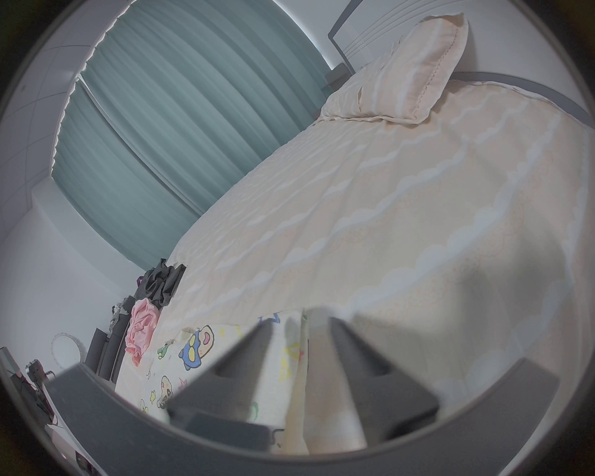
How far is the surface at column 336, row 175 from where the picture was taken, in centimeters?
24.1 cm
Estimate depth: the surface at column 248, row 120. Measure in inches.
42.4 in
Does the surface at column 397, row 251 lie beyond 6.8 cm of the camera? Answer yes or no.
Yes
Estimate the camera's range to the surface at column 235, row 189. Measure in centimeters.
88.4 cm
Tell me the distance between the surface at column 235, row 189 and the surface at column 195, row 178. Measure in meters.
0.759 m
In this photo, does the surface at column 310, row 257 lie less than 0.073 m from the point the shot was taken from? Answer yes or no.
No
